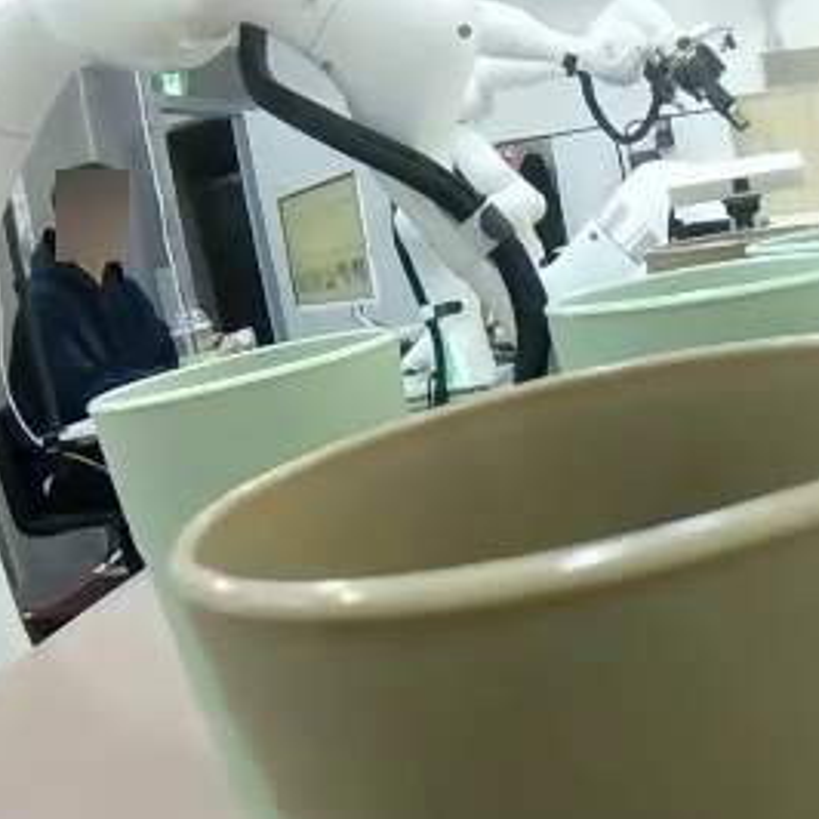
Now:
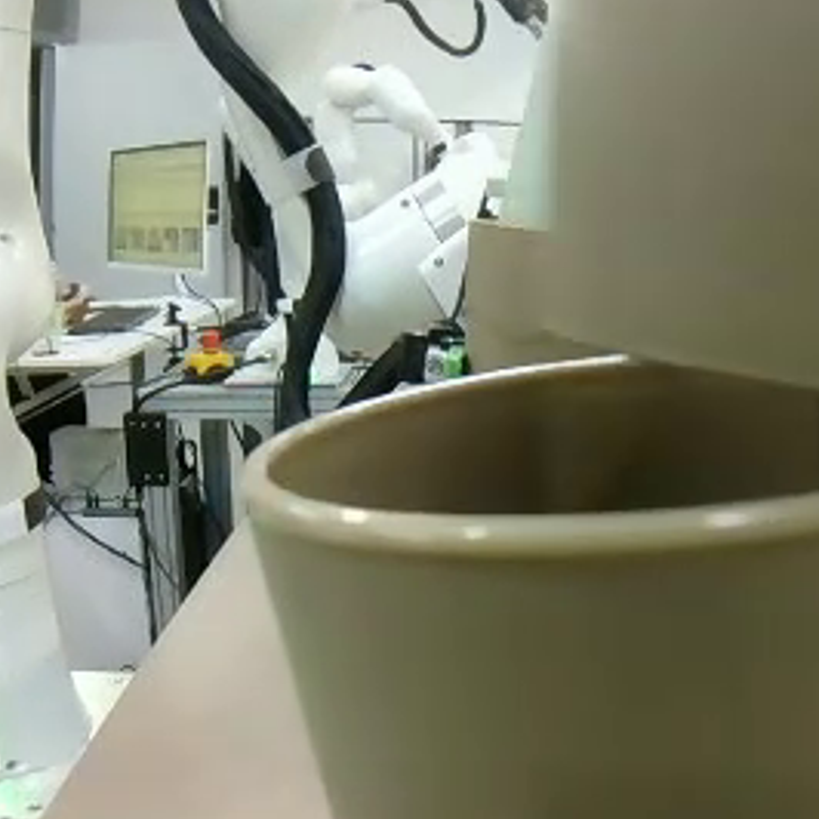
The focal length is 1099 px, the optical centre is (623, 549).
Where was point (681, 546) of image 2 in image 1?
moved
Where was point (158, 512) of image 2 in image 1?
hidden
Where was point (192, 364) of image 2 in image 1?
hidden
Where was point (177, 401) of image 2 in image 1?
hidden
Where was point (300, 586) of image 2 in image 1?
on the gripper
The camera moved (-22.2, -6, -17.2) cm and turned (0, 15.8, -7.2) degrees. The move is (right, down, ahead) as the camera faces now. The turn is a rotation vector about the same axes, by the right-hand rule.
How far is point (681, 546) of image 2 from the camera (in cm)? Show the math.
Match in image 1: it moved, so can't triangulate
Estimated depth ≈ 6.5 cm
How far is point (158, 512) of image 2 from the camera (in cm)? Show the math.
Match in image 1: hidden, so can't triangulate
Estimated depth ≈ 237.5 cm
